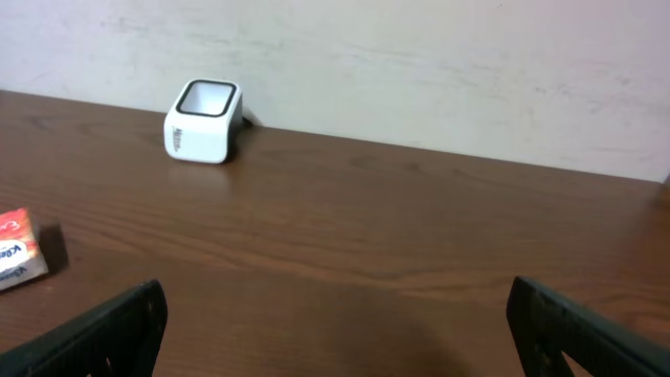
Operator: how far is the snack packet in front of gripper along the direction its pointing
Robot: ~0.145 meters
Operator: How far to the side of the end effector does the snack packet lie?
Robot: left by 0.245 meters
